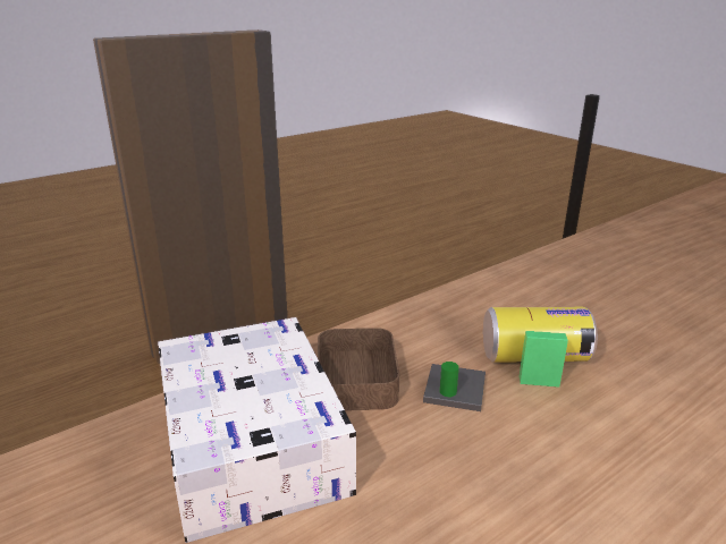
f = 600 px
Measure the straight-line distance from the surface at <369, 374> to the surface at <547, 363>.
approx. 20.3 cm
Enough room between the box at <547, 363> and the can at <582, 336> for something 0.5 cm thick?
yes
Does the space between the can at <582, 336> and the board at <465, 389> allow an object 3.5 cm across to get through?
no
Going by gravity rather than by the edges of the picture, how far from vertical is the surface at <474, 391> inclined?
approx. 90 deg
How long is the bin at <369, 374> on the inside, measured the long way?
approx. 11.0 cm
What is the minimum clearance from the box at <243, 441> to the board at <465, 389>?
approx. 11.4 cm
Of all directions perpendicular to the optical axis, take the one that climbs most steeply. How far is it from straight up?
approx. 26 deg
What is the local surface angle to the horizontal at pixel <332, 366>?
approx. 0 deg
